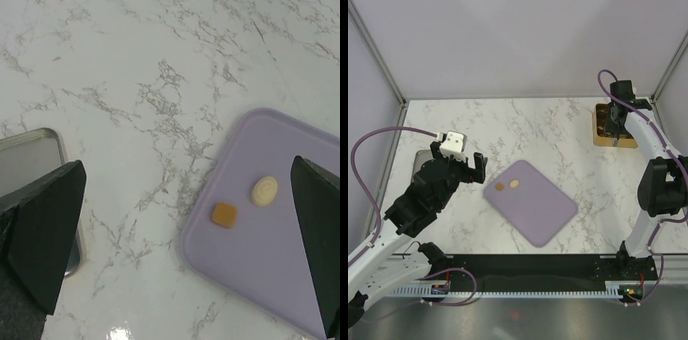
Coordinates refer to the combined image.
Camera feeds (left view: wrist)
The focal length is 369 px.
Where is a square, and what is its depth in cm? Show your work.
Position in the image: (224, 215)
Endpoints: (213, 210), (236, 220)
Size in the image = √((236 - 213)² + (220 - 210)²) = 25 px
True size ≈ 2.7 cm
Distance from the camera = focal length · true size / size in the image = 369 · 2.7 / 25 = 39.9 cm
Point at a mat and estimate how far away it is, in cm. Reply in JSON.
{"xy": [260, 244], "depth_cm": 40.3}
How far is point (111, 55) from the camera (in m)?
0.53
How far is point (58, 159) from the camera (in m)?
0.45
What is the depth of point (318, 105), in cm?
49.0
